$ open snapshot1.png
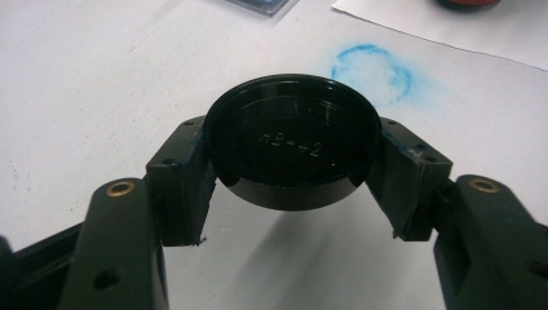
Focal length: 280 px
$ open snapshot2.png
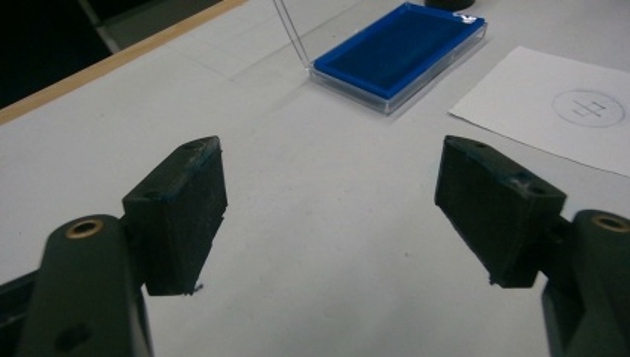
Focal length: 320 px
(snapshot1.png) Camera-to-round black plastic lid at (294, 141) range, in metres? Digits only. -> 0.106
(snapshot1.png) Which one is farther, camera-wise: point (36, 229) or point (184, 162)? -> point (36, 229)
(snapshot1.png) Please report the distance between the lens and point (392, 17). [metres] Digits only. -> 0.186
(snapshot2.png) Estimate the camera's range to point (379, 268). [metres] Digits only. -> 0.166
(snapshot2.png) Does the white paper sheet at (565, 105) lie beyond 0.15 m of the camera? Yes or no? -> Yes
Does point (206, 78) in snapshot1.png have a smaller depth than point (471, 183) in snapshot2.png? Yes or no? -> No
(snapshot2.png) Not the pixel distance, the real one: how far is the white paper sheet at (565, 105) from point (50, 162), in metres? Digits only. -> 0.400
